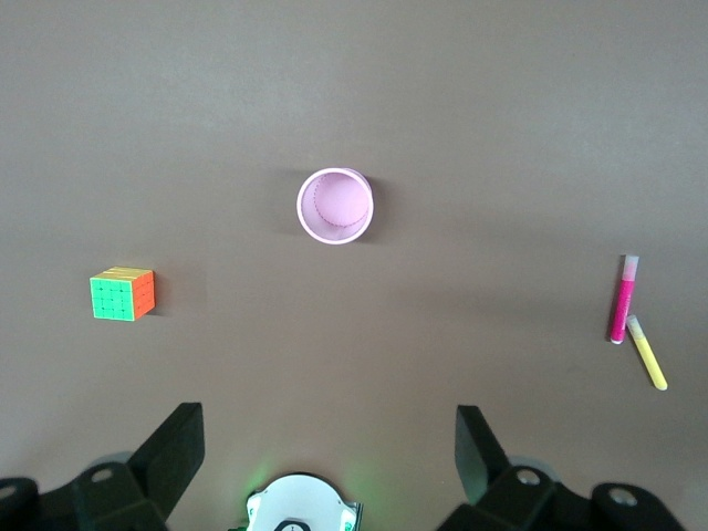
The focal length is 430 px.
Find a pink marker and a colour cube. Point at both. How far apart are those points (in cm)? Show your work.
Pink marker: pixel (631, 260), depth ≈ 59.5 cm
Colour cube: pixel (124, 290), depth ≈ 59.5 cm
Offset across the image ≈ 71.0 cm
Depth offset = 59.5 - 59.5 = 0.0 cm
Distance = √(offset across the image² + depth offset²) = √(71.0² + 0.0²) = 71.0 cm
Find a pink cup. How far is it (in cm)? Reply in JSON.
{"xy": [335, 199], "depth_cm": 59.5}
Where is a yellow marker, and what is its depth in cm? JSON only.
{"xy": [637, 334], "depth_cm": 62.1}
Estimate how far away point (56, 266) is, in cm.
65.3
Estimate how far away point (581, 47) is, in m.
0.531
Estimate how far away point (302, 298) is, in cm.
64.2
